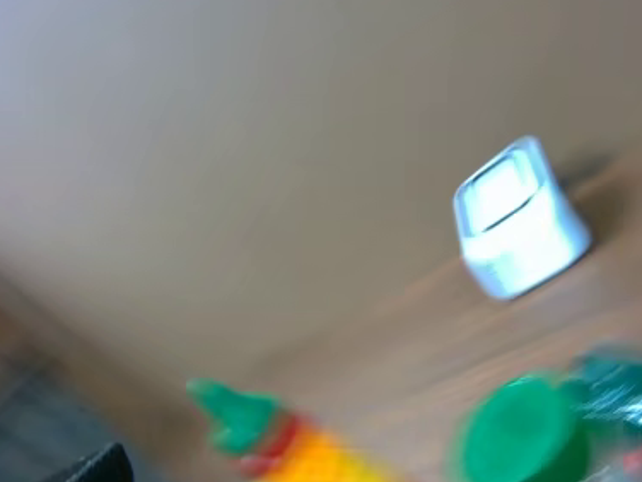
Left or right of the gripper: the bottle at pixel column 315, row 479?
left
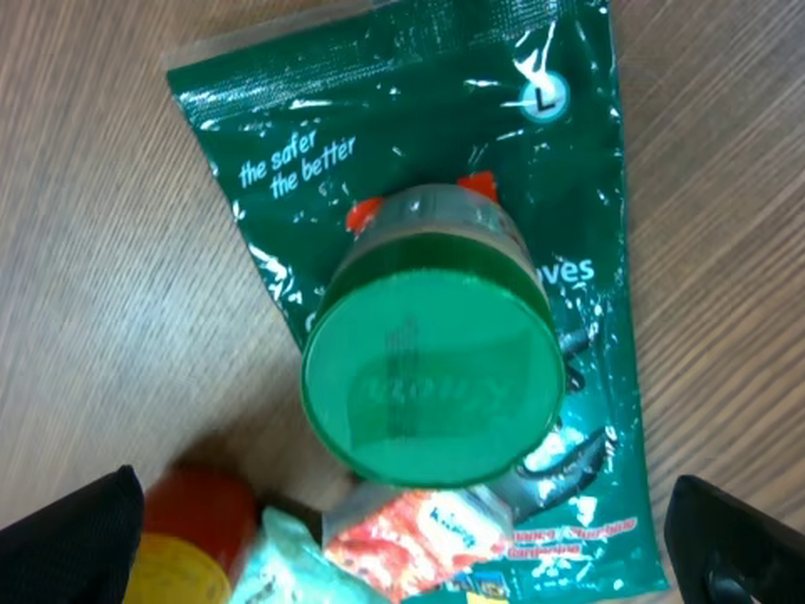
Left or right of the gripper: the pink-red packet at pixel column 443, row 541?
right
